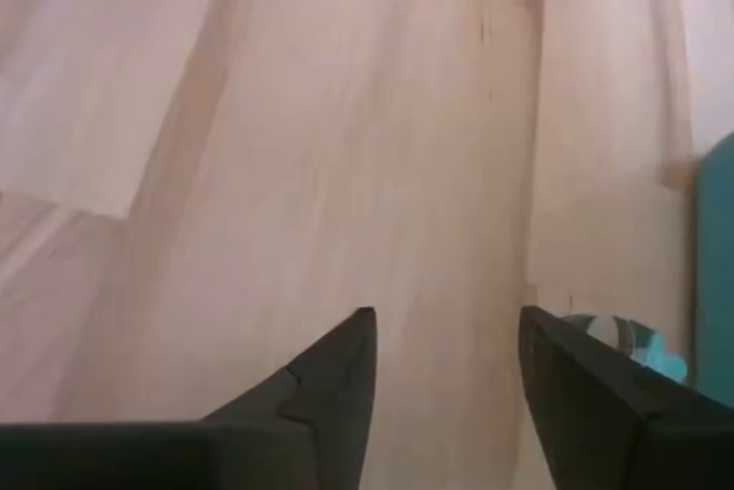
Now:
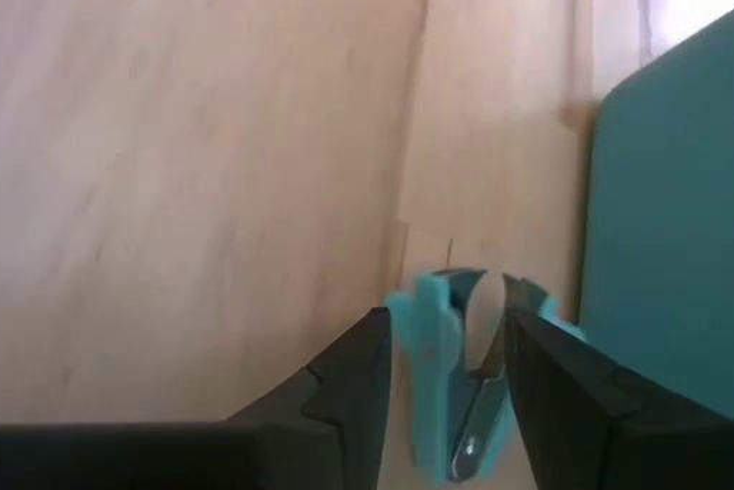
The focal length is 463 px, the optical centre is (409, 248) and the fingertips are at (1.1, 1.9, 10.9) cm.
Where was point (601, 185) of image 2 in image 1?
[704, 236]
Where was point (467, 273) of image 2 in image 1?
[581, 318]
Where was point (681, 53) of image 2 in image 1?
out of view
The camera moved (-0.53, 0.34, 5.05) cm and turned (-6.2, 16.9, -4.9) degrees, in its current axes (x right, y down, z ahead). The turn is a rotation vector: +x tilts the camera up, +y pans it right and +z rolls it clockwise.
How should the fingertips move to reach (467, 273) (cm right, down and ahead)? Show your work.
Same point in image 1: (581, 318)
Lens distortion: small
Without the rotation = (581, 318) rotated by (6.2, -16.9, 4.9) degrees = (432, 272)
Parallax in x = 432 − 467 = -35 px
Pixels from centre = 432 − 409 = 23 px
Depth = (focal length × move right − pixels from centre × move ahead) / parallax = (463 × (-0.53) − 23 × 5.05) / (-35) = (-245.39 − 116.15) / (-35) = -361.54 / (-35) = 10.3 cm
Right of the camera = (x − centre x) × depth / focal length = (467 − 409) × 10.3 / 463 = 1.3 cm
Down from the camera = (y − centre y) × depth / focal length = (273 − 248) × 10.3 / 463 = 0.6 cm
From the fingertips = (right, down, depth) − fingertips = (1.3, 0.6, 10.3) − (1.1, 1.9, 10.9) = (0.2, -1.3, -0.6) cm
Between the fingers? maybe
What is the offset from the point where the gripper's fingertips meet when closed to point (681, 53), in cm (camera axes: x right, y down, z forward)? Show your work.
Same point in image 1: out of view, so can't triangulate
Depth ≈ 15.2 cm
Right of the camera = (x − centre x) × depth / focal length = (681 − 409) × 15.2 / 463 = 8.9 cm
Down from the camera = (y − centre y) × depth / focal length = (53 − 248) × 15.2 / 463 = -6.4 cm
From the fingertips = (right, down, depth) − fingertips = (8.9, -6.4, 15.2) − (1.1, 1.9, 10.9) = (7.8, -8.3, 4.3) cm
Between the fingers? no
